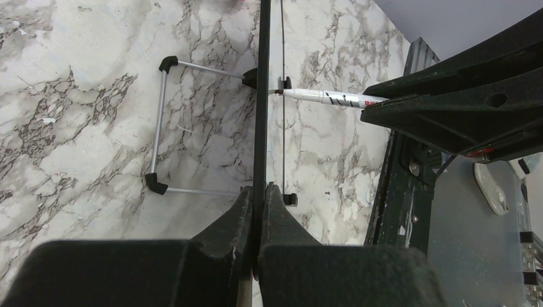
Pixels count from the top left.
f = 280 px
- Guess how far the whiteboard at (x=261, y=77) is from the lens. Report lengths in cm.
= 13.8
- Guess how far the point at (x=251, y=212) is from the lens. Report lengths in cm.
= 10.9
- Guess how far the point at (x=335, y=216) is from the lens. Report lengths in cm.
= 39.8
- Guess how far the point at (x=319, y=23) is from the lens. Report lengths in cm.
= 50.7
